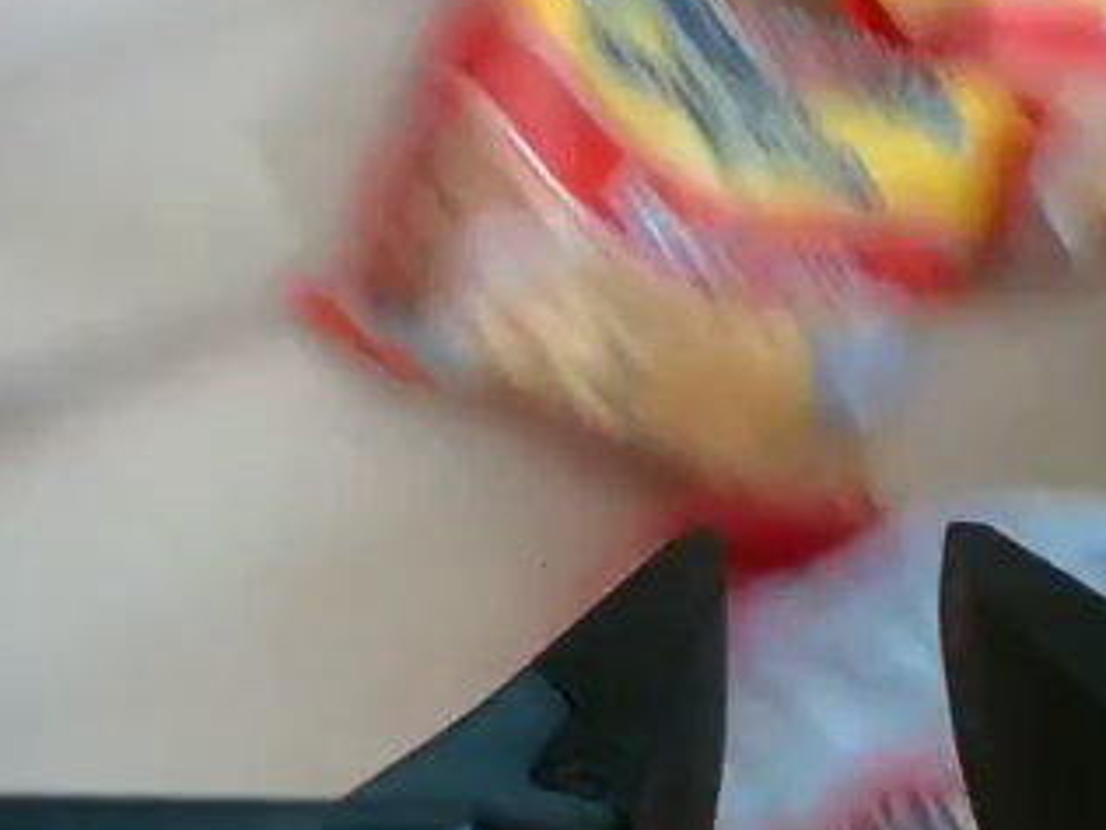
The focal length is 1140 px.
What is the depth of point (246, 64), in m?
0.248
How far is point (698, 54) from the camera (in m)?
0.235
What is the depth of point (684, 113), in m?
0.231
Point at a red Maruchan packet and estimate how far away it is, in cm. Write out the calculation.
Position in the image: (694, 183)
Opposite edges: (421, 80), (913, 326)
Apparent size = √((913 - 421)² + (326 - 80)²) = 550 px
Actual size ≈ 11.5 cm
Depth = focal length · actual size / apparent size = 1140 · 11.5 / 550 = 23.8 cm
